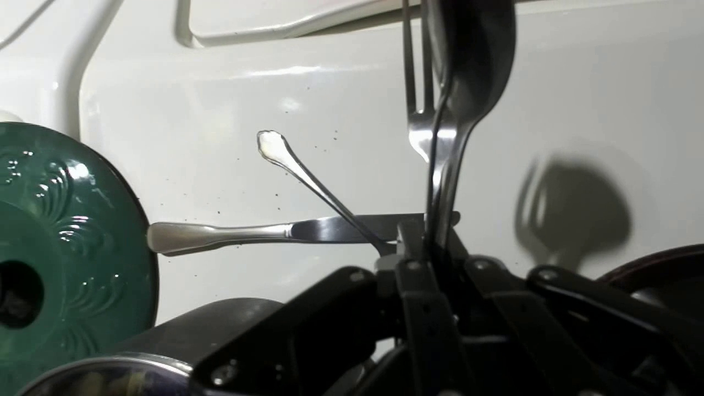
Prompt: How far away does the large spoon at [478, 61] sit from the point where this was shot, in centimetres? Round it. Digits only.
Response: 14

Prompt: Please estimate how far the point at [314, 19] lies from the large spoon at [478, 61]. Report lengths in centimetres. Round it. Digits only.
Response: 18

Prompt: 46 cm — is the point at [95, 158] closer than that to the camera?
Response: yes

